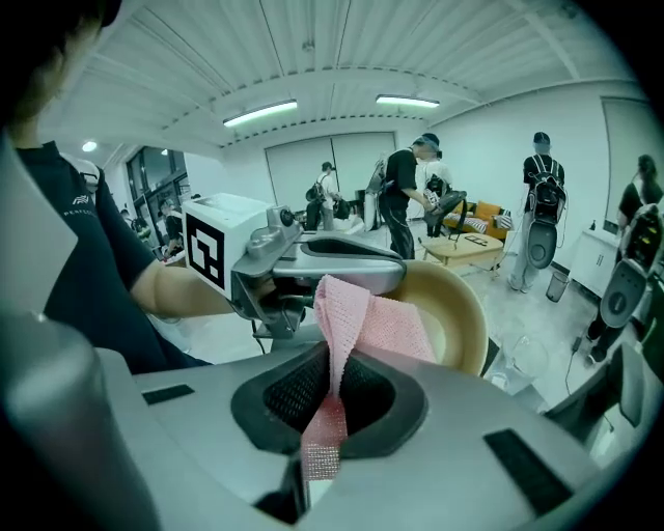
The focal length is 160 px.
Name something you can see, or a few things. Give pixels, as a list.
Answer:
- pink mesh cloth [357,322]

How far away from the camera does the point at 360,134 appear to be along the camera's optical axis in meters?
3.387

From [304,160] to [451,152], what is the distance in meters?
3.693

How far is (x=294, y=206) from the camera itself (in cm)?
413.4

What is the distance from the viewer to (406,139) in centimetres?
329.7

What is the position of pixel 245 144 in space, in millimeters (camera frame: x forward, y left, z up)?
(3148, 2253, 3070)

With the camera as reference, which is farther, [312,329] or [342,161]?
[342,161]

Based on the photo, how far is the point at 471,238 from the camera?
1.446m

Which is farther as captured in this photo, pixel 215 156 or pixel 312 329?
pixel 215 156

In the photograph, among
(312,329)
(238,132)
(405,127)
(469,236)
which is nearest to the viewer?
(312,329)

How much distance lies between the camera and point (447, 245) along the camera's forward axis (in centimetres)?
137.4

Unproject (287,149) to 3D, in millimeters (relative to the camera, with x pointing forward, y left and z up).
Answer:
(3466, 1169, 2962)

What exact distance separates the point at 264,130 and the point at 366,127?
8.312 feet

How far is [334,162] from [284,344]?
4414 millimetres

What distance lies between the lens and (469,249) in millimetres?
1224

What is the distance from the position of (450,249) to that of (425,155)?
92.2 centimetres

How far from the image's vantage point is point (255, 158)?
11.101ft

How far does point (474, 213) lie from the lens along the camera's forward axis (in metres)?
2.441
